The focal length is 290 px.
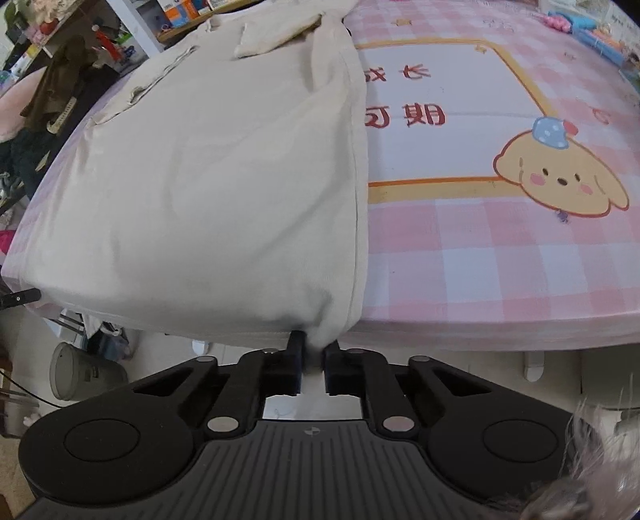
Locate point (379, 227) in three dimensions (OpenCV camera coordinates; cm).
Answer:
(3.5, -1.9, 14.7)

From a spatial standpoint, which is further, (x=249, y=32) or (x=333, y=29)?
(x=249, y=32)

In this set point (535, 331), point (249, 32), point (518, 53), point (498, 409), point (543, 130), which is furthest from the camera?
point (249, 32)

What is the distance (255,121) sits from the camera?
0.216 m

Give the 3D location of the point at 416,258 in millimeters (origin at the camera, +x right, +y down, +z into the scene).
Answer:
(50, -4, 134)

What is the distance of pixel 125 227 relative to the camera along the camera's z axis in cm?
21.2

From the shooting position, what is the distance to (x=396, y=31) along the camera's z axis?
0.242 m

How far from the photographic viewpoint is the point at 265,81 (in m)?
0.248

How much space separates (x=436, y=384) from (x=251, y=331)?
0.316ft

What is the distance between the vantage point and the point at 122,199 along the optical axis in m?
0.236

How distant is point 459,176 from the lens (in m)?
0.145

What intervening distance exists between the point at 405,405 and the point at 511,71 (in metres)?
0.276

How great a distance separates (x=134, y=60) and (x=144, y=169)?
68.0 cm

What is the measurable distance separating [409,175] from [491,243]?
5.9 centimetres

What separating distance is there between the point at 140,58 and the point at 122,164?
0.613 meters

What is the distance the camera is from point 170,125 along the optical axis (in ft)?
0.901

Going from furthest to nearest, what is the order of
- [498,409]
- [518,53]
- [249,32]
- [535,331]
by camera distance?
1. [249,32]
2. [518,53]
3. [535,331]
4. [498,409]

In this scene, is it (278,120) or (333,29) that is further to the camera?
(333,29)

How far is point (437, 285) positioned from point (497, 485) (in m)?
0.100

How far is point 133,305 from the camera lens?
18.0 cm

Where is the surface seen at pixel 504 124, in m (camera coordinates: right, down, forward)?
(0.130, -0.094, 0.151)

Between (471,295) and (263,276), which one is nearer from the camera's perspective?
(471,295)

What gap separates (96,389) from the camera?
2.850 ft
